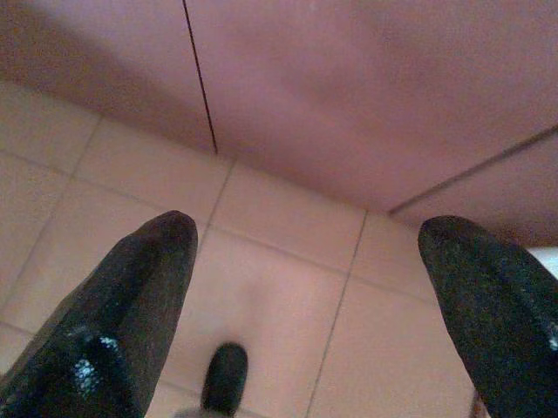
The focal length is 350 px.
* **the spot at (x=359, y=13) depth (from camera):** 26.2 cm
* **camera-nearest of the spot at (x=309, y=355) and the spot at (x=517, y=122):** the spot at (x=517, y=122)
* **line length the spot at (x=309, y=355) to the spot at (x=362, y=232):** 26.3 cm
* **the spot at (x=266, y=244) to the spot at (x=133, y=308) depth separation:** 64.6 cm
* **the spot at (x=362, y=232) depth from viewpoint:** 72.2 cm
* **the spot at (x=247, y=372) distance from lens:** 64.4 cm
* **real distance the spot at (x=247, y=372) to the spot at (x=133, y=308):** 65.0 cm
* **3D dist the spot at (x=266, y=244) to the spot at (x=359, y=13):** 50.5 cm
